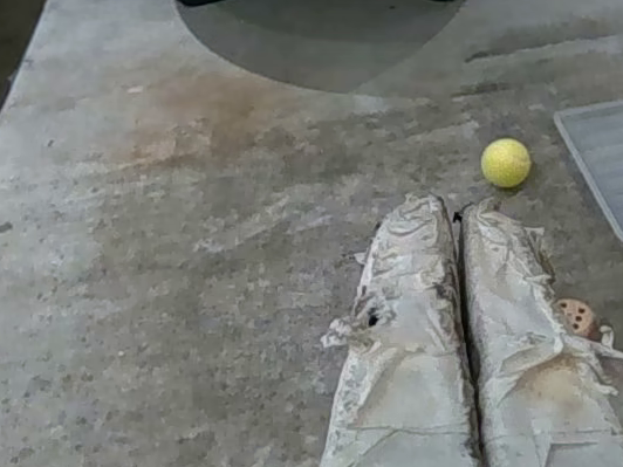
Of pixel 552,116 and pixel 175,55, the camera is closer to pixel 552,116.
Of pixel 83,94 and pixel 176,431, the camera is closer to pixel 176,431.
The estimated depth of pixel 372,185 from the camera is 1068 millimetres.
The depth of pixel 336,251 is 994 millimetres.
